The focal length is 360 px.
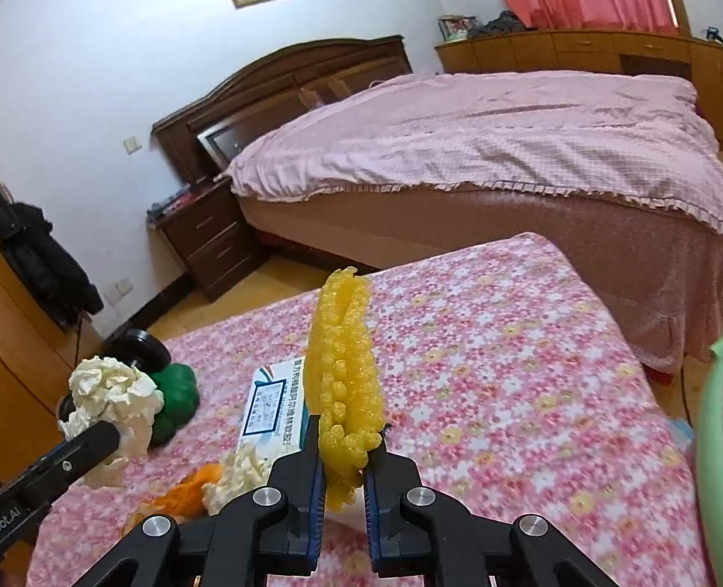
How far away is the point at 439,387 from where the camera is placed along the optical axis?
0.751 feet

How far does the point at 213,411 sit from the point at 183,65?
2.173 metres

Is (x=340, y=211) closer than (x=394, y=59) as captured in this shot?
Yes

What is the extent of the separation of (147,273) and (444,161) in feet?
5.646

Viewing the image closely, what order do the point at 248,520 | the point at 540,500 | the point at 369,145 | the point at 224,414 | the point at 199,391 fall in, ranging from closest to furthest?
1. the point at 248,520
2. the point at 540,500
3. the point at 224,414
4. the point at 199,391
5. the point at 369,145

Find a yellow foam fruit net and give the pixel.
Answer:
(345,376)

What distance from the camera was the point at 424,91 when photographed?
6.090 ft

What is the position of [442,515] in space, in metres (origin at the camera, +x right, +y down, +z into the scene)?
(0.018, 0.047, 0.065)

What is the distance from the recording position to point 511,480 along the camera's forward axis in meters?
0.161

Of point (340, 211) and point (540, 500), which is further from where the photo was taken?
point (340, 211)

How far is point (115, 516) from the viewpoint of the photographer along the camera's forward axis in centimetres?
21.5

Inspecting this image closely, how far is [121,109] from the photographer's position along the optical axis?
1473 mm

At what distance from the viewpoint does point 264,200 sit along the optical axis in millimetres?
1481

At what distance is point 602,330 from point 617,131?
692mm

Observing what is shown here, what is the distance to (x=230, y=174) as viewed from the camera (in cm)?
169.3

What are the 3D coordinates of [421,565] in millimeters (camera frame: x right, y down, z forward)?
(13, 55, 58)

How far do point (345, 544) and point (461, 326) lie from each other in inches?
6.92

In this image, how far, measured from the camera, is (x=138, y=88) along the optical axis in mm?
1500
